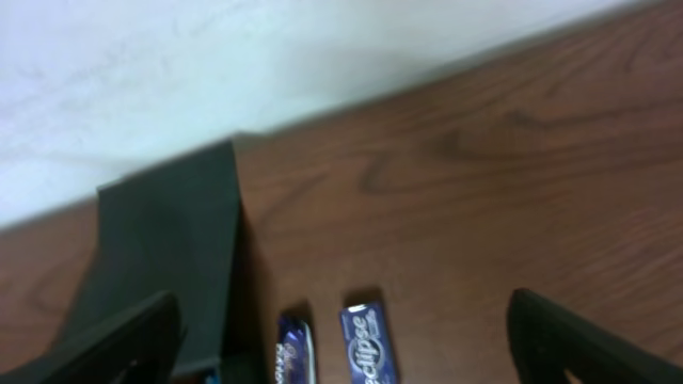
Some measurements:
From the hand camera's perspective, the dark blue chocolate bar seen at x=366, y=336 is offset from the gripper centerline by 17.6 cm down.
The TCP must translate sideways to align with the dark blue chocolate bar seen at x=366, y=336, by 2.4 cm right.
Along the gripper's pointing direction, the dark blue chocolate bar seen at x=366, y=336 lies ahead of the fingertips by 15.5 cm.
